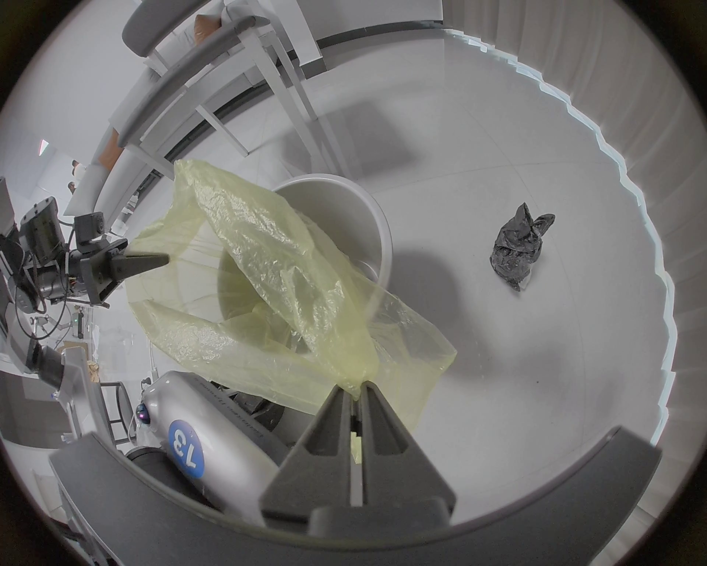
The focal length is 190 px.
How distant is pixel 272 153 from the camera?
62.5 centimetres

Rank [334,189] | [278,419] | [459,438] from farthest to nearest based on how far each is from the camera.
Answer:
[278,419] → [459,438] → [334,189]

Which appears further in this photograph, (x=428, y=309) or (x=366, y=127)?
(x=366, y=127)

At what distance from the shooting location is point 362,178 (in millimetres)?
485

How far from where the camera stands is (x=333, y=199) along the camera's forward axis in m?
0.24

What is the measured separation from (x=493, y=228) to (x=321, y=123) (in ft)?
2.28

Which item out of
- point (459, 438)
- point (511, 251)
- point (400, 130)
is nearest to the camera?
point (511, 251)

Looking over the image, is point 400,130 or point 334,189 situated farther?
point 400,130

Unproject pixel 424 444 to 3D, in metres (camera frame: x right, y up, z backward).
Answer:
(0.153, -0.346, -0.318)

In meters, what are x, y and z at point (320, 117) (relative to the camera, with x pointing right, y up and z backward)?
(-0.128, 0.656, -0.607)

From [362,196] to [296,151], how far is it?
22.99 inches

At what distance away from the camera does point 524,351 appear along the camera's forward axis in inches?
12.03

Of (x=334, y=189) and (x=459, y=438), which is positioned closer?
(x=334, y=189)

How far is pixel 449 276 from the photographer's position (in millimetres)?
379

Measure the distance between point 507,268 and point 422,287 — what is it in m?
0.17

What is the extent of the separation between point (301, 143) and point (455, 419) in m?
0.94

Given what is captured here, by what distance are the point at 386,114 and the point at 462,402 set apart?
865 millimetres

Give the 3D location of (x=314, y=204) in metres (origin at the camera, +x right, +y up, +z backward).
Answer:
(-0.057, 0.115, -0.265)

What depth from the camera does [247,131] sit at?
74.4cm

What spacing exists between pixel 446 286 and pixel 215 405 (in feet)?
1.57

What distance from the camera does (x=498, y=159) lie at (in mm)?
396

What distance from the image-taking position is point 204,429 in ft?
0.59

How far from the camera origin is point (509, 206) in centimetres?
36.8
